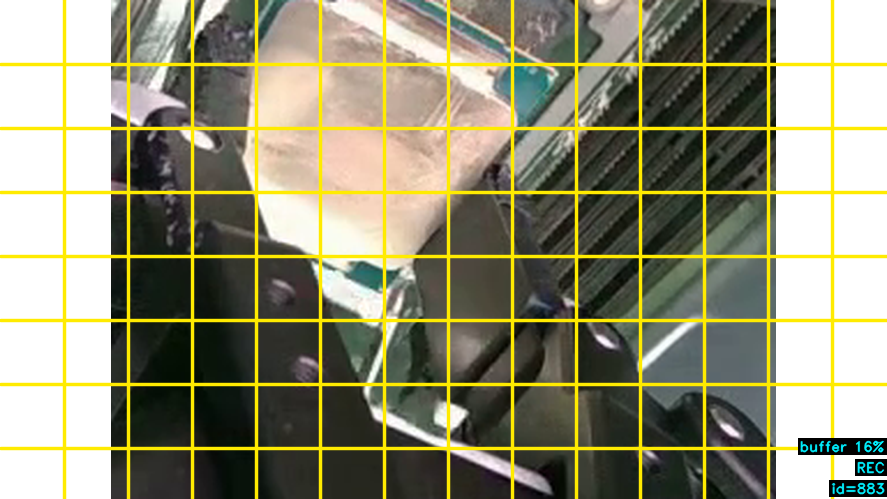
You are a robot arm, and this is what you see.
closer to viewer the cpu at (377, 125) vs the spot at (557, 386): spot at (557, 386)
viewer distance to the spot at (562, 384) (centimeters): 11.2
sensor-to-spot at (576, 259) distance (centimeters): 21.2
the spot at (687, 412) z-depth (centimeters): 12.1
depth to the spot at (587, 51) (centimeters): 18.1
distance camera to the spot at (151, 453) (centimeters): 7.0
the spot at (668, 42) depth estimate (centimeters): 18.2
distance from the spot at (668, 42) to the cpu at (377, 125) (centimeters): 6.9
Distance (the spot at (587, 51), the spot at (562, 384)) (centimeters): 8.8
